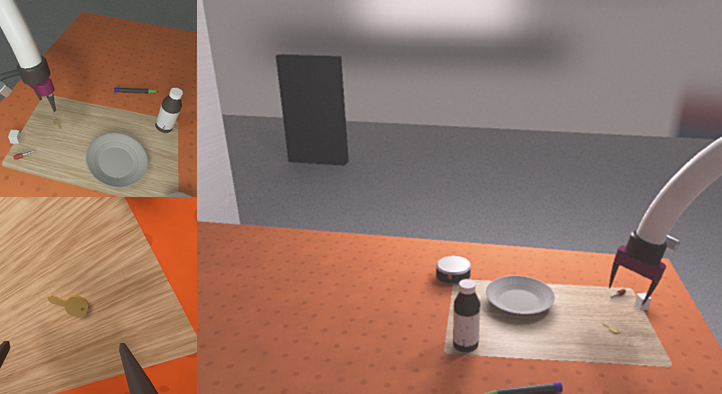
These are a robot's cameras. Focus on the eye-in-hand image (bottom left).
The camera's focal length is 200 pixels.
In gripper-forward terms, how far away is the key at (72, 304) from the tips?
approx. 7.4 centimeters
